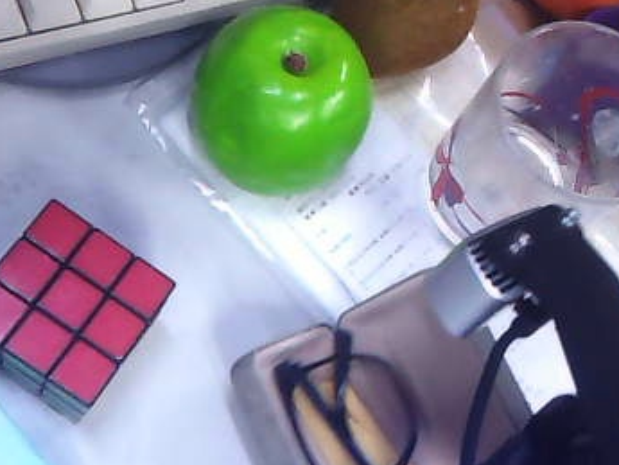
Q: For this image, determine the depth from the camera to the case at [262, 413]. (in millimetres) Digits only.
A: 342
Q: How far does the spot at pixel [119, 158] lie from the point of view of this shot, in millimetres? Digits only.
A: 375
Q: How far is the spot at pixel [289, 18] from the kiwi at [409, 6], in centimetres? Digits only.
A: 6.7
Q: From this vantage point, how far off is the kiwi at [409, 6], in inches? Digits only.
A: 15.0
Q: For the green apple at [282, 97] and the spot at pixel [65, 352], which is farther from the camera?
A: green apple at [282, 97]
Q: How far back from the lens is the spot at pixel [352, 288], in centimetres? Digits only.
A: 38.7
